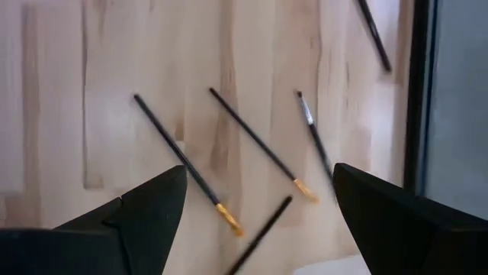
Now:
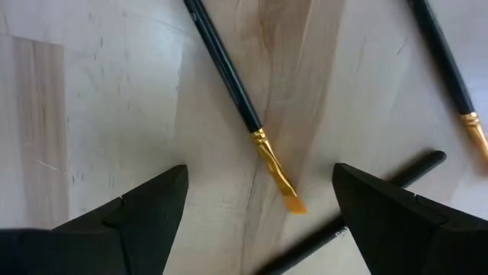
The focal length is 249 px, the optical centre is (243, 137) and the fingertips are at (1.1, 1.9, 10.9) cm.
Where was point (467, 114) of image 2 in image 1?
[294, 180]
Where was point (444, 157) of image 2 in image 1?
[292, 198]
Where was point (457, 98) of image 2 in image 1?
[289, 175]
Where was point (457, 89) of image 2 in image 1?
[288, 172]
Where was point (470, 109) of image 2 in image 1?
[295, 178]
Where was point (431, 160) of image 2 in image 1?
[288, 200]
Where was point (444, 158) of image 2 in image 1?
[292, 198]
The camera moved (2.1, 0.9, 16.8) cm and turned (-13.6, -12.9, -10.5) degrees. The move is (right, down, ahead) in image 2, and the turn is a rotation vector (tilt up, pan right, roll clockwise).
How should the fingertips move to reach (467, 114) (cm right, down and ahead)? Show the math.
In image 1: (294, 180)
Lens distortion: small
With the camera's turn undone = (294, 180) rotated by (13.6, 12.9, 10.5) degrees = (351, 136)
Parallax in x = 351 - 467 = -116 px
Pixels from centre = 351 - 243 = 108 px
Depth = (focal length · move right - pixels from centre · move ahead) / parallax = (249 · 2.1 - 108 · 16.8) / (-116) = (522.9 - 1814.4) / (-116) = -1291.5 / (-116) = 11.1 cm
Right of the camera = (x - centre x) · depth / focal length = (467 - 243) · 11.1 / 249 = 10.0 cm
Down from the camera = (y - centre y) · depth / focal length = (114 - 137) · 11.1 / 249 = -1.0 cm
Offset = (right, down, depth) - fingertips = (10.0, -1.0, 11.1) - (1.1, 1.9, 10.9) = (8.9, -2.9, 0.2) cm
Is that point where the fingertips would close? no
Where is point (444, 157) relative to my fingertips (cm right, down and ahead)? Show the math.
In image 1: (292, 198)
Lens distortion: small
With the camera's turn undone = (292, 198) rotated by (13.6, 12.9, 10.5) degrees = (344, 153)
Parallax in x = 344 - 444 = -100 px
Pixels from centre = 344 - 243 = 101 px
Depth = (focal length · move right - pixels from centre · move ahead) / parallax = (249 · 2.1 - 101 · 16.8) / (-100) = (522.9 - 1696.8) / (-100) = -1173.9 / (-100) = 11.7 cm
Right of the camera ≈ 9.6 cm
Down from the camera ≈ 1.0 cm
Offset = (right, down, depth) - fingertips = (9.6, 1.0, 11.7) - (1.1, 1.9, 10.9) = (8.5, -0.9, 0.8) cm
Is that point where the fingertips would close? no
